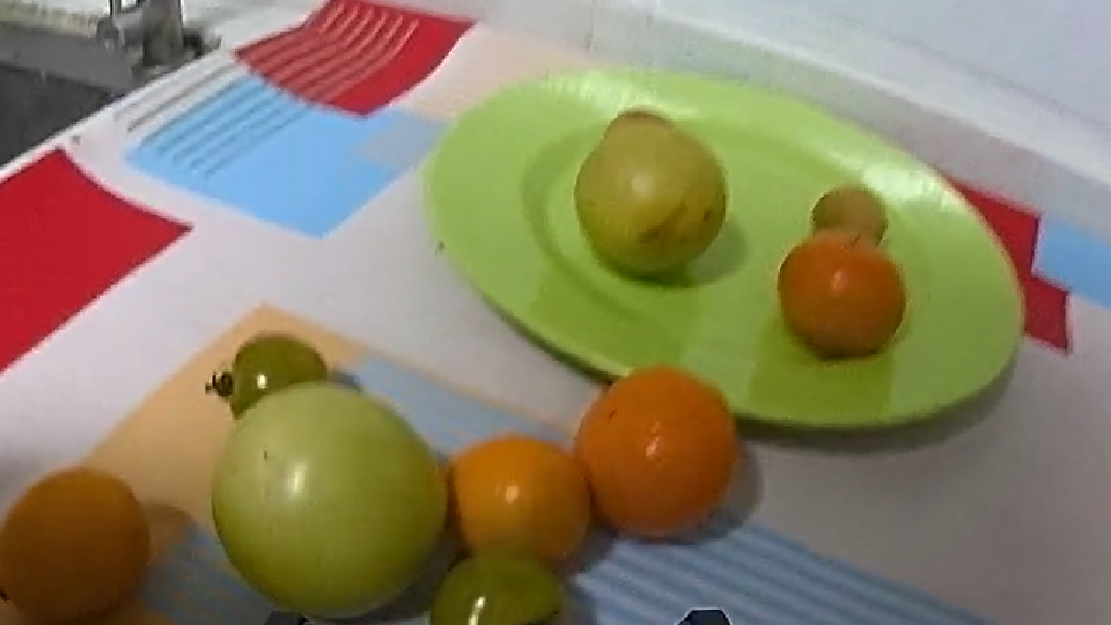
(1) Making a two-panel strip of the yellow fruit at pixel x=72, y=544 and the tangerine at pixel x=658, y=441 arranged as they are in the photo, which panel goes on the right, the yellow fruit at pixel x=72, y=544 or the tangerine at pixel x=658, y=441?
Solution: the tangerine
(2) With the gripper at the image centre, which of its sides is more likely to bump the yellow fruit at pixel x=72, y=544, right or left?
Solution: left
